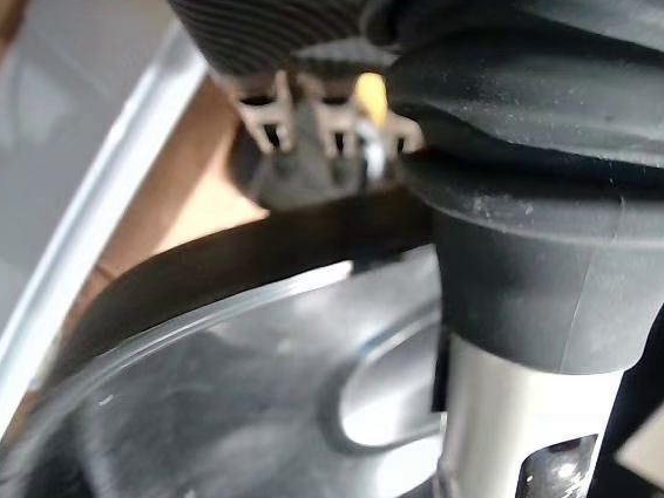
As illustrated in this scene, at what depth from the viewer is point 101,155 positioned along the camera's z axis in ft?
1.01

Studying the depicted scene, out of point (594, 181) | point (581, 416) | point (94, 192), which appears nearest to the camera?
point (594, 181)

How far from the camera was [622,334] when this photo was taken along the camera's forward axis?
0.07 meters

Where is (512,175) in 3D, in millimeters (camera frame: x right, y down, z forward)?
(33, -13, 63)

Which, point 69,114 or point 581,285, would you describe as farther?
point 69,114

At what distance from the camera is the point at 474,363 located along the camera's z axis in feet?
0.28

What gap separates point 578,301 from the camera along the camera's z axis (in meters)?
0.07

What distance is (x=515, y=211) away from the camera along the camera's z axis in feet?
0.20

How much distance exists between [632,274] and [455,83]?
0.169 ft

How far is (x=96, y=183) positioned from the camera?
0.31 m

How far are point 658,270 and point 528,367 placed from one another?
0.03 m

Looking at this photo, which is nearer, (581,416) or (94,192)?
(581,416)

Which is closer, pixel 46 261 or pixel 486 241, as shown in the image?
pixel 486 241

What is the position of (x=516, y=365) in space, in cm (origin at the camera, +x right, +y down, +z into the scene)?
(4.3, 2.7, 8.0)

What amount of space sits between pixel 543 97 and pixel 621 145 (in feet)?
0.05

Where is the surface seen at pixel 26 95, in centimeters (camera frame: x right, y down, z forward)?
(-31.1, -15.7, 38.6)

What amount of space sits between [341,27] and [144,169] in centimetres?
26.8

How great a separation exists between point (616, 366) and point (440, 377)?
0.139 feet

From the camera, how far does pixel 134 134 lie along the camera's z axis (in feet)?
1.00

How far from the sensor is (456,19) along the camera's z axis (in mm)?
59

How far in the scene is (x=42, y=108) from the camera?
14.46 inches

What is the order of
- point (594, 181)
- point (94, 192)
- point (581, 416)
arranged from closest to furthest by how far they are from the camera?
1. point (594, 181)
2. point (581, 416)
3. point (94, 192)
